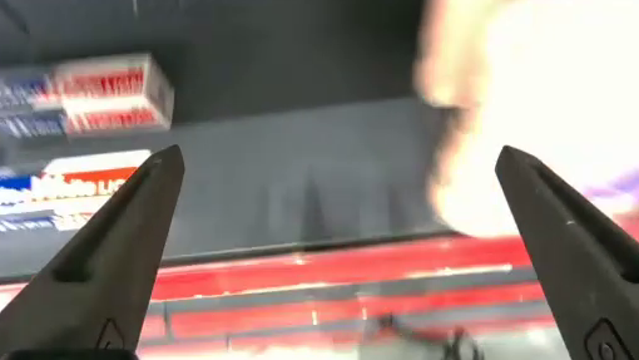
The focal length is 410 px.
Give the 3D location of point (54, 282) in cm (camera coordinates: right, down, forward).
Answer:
(-5.2, 2.0, 7.8)

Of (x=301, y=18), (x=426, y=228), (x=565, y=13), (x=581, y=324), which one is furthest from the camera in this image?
(x=301, y=18)

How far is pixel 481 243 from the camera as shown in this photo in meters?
0.340

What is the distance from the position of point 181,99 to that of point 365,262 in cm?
24.9

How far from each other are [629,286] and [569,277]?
0.052 ft

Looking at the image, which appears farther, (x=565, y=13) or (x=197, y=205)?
(x=197, y=205)

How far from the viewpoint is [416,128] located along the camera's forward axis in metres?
0.387

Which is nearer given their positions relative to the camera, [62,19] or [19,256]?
[19,256]

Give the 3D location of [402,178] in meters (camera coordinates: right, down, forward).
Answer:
(0.075, -0.001, 0.367)

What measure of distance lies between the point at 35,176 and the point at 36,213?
1.33 inches

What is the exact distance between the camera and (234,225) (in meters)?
0.359

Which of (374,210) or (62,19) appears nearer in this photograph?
(374,210)

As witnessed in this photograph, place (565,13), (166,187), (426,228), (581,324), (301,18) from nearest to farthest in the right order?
(581,324), (166,187), (565,13), (426,228), (301,18)

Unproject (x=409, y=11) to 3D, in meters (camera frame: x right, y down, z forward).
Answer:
(0.097, -0.182, 0.442)

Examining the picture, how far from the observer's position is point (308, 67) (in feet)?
1.388

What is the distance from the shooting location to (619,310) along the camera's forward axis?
7.9 centimetres

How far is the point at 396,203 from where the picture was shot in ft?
1.172

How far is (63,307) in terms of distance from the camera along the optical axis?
0.073 metres

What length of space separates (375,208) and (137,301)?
0.276 m

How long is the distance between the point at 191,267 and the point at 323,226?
0.119 meters

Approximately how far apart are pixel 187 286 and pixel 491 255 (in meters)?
0.263

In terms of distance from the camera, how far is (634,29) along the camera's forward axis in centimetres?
17.1

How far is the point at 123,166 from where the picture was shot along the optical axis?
1.087 feet
